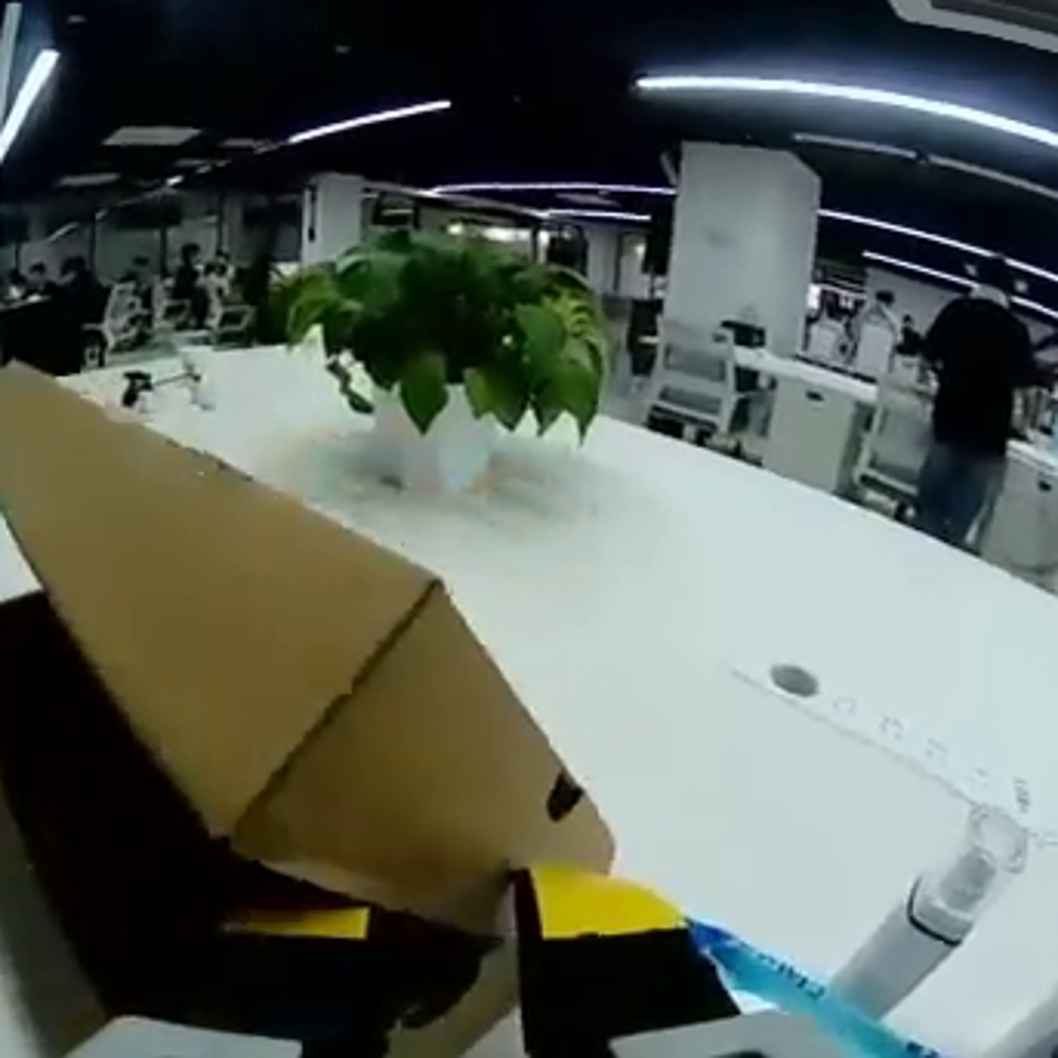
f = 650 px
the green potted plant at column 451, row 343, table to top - 25.7 cm
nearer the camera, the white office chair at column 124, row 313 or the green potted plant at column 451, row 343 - the green potted plant
